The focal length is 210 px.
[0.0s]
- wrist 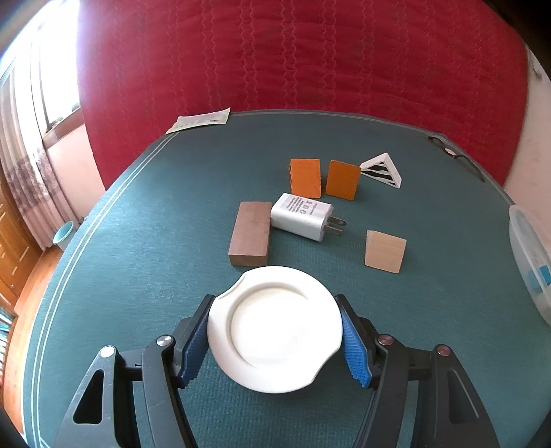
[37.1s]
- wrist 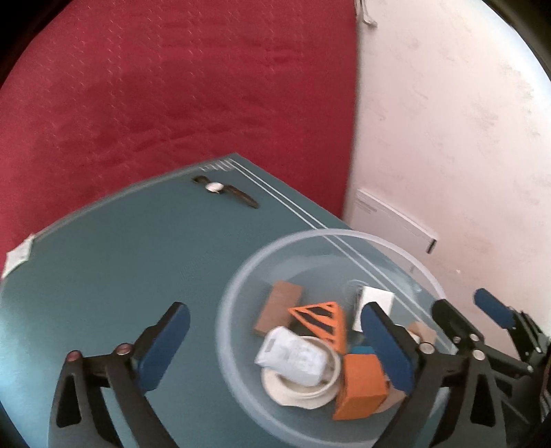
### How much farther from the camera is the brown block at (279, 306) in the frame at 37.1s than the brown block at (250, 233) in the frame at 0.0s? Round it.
3 cm

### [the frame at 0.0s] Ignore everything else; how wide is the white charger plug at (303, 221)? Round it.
3 cm

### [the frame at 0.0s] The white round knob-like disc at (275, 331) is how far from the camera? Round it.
9 cm

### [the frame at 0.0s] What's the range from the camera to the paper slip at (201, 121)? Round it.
40 cm

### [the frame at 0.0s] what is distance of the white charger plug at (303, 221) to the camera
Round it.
15 cm

